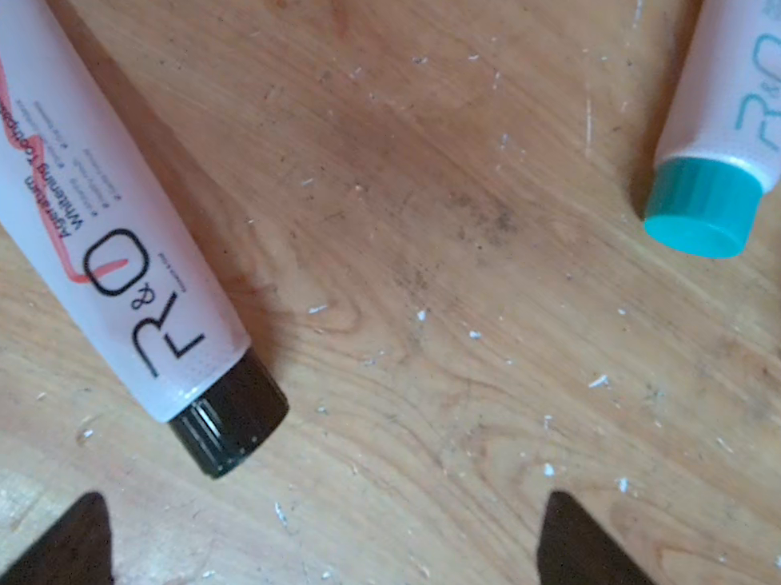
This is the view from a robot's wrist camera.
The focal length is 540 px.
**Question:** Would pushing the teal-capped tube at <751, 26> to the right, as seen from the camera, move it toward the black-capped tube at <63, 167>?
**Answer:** No

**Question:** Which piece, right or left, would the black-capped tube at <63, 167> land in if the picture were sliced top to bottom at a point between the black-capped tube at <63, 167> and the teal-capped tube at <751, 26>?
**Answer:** Left

